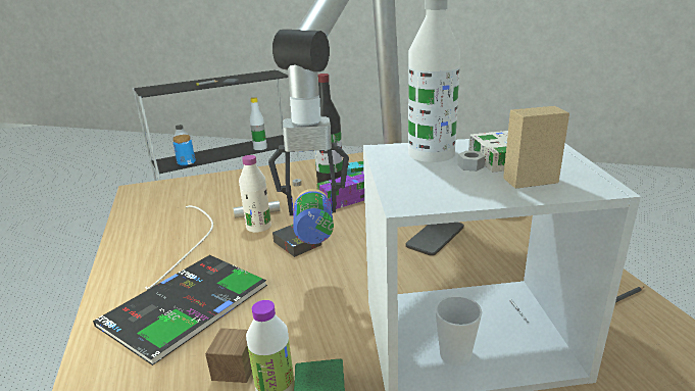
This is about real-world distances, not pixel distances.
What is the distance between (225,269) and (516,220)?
673mm

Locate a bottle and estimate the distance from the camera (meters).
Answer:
(254, 196), 1.118 meters

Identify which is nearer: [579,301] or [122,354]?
[579,301]

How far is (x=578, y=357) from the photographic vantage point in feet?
2.365

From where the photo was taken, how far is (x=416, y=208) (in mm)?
566

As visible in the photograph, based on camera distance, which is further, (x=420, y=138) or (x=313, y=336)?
(x=313, y=336)

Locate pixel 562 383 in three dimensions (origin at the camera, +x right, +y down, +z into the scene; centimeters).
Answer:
(31.5, 27.5, 69.3)

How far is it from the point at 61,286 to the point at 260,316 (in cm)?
223.5

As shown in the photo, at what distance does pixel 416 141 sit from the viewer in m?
0.689

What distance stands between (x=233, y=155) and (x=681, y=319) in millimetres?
1807

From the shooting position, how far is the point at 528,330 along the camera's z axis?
788 millimetres

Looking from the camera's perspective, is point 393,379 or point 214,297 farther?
point 214,297

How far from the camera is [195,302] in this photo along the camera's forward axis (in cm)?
91.1

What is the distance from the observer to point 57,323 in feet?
7.324

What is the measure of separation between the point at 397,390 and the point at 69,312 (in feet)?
6.893

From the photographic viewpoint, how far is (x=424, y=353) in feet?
2.486

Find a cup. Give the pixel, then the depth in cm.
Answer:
(454, 335), 69.6 cm

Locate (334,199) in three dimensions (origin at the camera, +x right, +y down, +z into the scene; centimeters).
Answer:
(-2.3, 0.7, 87.6)

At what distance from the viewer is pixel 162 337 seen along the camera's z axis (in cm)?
83.2
